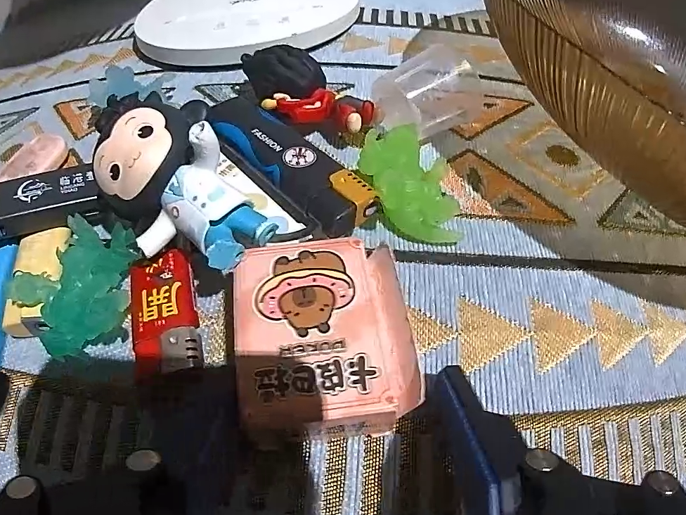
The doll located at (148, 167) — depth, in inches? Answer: 4.7 in.
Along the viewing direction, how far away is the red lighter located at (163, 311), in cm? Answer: 12.8 cm.
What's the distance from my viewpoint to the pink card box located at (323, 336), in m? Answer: 0.113 m.
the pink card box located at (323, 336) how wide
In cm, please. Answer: 4.8 cm.
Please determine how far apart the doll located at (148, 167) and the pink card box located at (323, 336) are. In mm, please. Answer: 72 mm.
